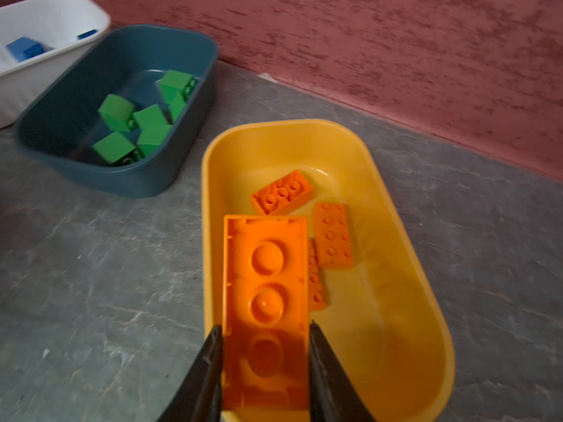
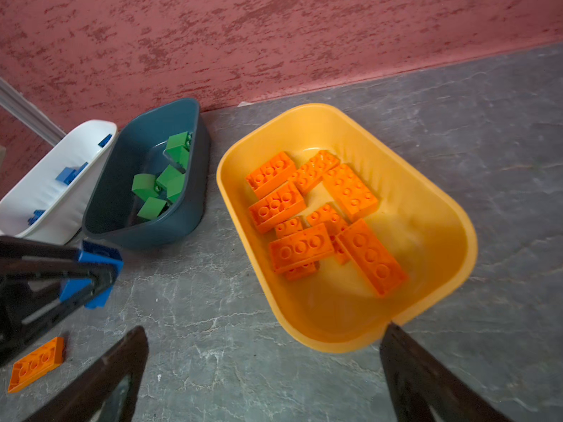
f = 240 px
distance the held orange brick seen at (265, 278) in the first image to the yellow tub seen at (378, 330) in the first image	19 centimeters
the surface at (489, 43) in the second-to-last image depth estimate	29 centimeters
